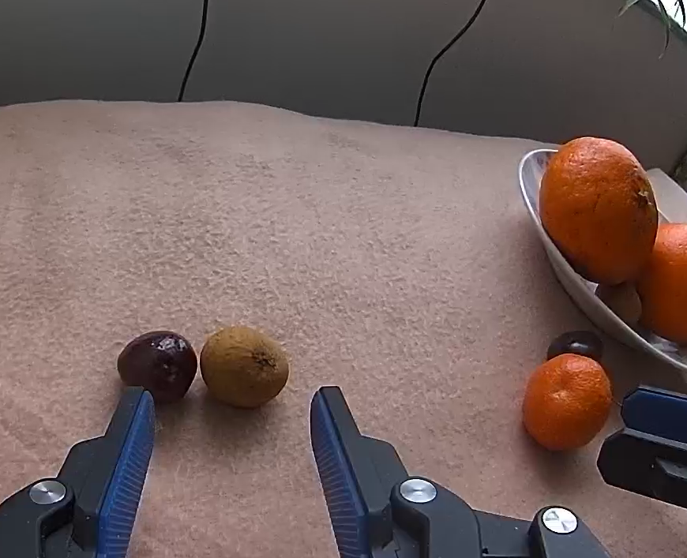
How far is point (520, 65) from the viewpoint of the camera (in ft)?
1.624

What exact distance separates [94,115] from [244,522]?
0.224m

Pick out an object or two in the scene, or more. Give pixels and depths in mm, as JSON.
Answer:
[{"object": "pink cloth", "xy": [6, 264], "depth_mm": 151}, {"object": "dark red fruit", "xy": [158, 367], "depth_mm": 134}, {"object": "brown fruit", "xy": [245, 367], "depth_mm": 140}]

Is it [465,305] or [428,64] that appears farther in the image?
[428,64]

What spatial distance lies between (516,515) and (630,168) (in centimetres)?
16.0

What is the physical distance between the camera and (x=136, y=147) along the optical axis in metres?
0.222

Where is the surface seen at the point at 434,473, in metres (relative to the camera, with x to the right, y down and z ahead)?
(0.033, 0.065, 0.155)

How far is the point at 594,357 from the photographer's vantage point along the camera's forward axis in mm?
195

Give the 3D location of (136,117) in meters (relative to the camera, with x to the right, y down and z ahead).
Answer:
(-0.111, -0.091, 0.240)

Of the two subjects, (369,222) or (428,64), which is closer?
(369,222)

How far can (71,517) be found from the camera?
0.067 metres

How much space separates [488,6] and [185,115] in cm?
35.3

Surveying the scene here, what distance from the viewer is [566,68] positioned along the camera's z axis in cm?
52.3

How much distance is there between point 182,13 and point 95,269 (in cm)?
27.5

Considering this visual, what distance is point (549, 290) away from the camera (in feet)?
0.820

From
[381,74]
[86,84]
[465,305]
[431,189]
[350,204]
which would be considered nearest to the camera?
[465,305]

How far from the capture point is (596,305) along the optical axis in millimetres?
206

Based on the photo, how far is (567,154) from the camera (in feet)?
0.702
